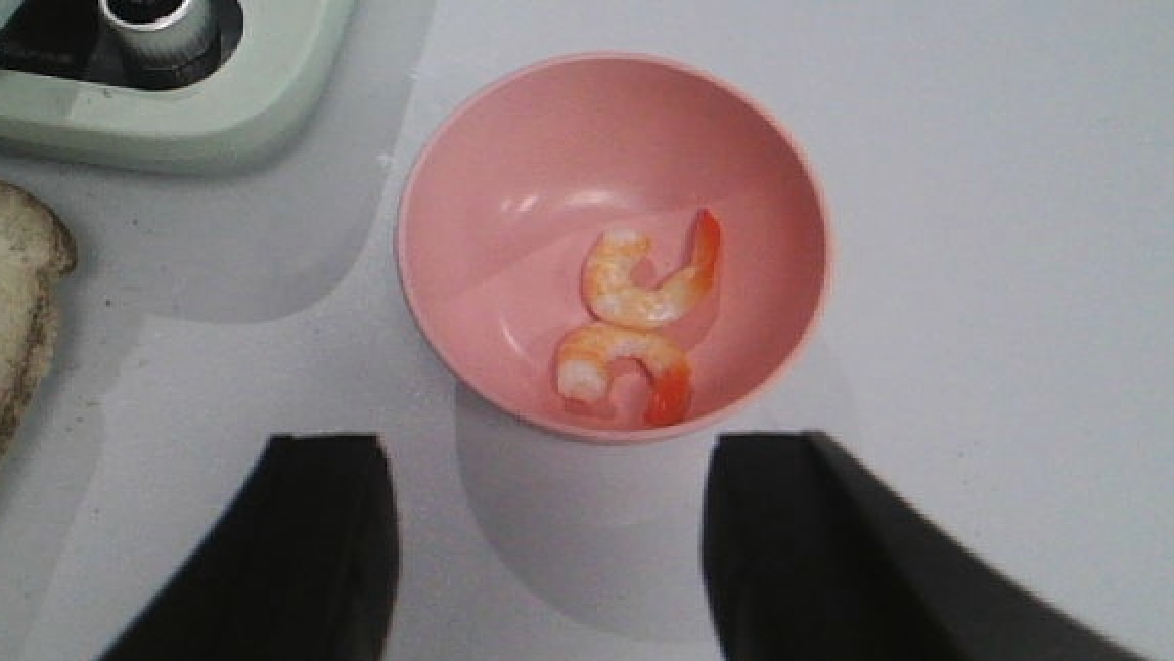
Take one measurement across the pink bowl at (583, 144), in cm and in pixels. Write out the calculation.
Actual span ≈ 13.4 cm
Edge pixels: (397, 247), (827, 247)
Span in the image = 827 − 397 = 430 px
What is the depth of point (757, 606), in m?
0.090
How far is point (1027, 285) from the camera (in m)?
0.363
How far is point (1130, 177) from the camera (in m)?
0.383
